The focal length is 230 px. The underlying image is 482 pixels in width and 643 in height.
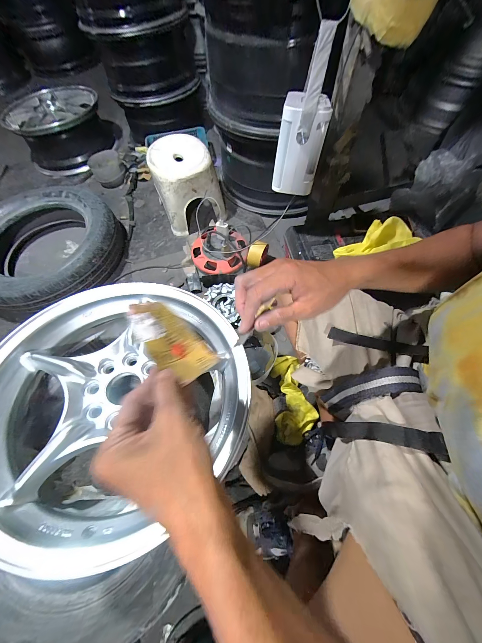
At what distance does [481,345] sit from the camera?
0.664 feet

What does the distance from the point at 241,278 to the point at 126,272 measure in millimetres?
750

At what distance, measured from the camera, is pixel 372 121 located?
1.114 m

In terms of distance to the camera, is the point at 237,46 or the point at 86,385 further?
the point at 237,46

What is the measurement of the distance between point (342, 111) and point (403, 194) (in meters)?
0.374

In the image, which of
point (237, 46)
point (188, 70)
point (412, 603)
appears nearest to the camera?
point (412, 603)

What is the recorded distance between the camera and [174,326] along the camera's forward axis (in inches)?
10.90

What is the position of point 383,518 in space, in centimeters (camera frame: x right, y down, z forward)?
(15.6, 21.6, 24.8)

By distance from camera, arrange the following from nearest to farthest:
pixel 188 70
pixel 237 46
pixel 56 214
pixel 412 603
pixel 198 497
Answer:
1. pixel 198 497
2. pixel 412 603
3. pixel 237 46
4. pixel 56 214
5. pixel 188 70

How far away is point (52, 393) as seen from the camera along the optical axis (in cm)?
44.5

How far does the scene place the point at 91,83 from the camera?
1.009m

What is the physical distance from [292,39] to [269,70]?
0.244 ft

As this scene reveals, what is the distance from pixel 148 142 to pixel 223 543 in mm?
1397

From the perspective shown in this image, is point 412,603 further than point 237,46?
No

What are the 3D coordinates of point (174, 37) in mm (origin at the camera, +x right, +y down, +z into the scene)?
(-241, -1032, 824)

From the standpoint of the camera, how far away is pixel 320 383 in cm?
45.6

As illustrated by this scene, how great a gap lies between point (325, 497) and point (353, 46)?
2.547ft

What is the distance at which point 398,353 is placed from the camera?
14.26 inches

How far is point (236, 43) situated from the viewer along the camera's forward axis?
0.573 m

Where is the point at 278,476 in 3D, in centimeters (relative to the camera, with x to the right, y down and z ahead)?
(8.6, 35.3, 51.7)

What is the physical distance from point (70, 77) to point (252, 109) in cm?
145.3

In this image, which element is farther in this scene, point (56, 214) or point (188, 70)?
point (188, 70)

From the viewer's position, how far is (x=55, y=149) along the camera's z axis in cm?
105.4
